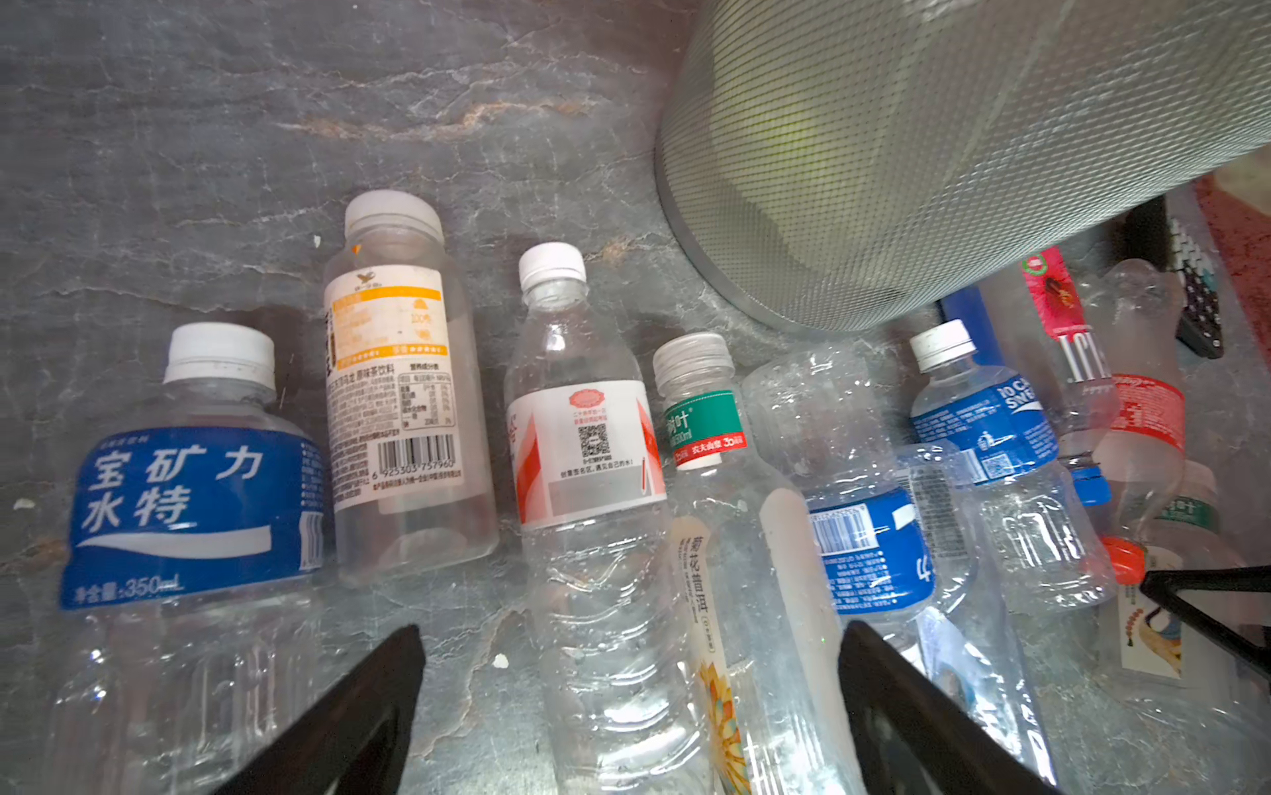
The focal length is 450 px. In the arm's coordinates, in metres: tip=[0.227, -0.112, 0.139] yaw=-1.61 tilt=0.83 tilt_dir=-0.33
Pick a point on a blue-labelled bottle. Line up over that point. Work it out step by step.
Blue-labelled bottle: at (977, 407)
Spot straight below the gripper: (569, 606)
Offset right in the image ≈ 0.237 m
Offset up in the image ≈ 0.093 m
Image right, in the arm's axes = (cos(yaw), sin(yaw)) = (cos(-1.61), sin(-1.61)) = (-0.039, -0.999)
Image up, in the arm's axes = (-sin(yaw), cos(yaw)) = (0.999, -0.039)
Move = offset right · image right + offset up · image up = 0.237 · (-0.039, -0.999) + 0.093 · (0.999, -0.039) = (0.084, -0.240) m
Target = tip + move = (0.227, -0.112) + (0.084, -0.240) = (0.311, -0.352) m
Length of the move = √(0.084² + (-0.240)²) = 0.254 m
Already lined up (within 0.02 m)? 0.254 ≥ 0.02, so no
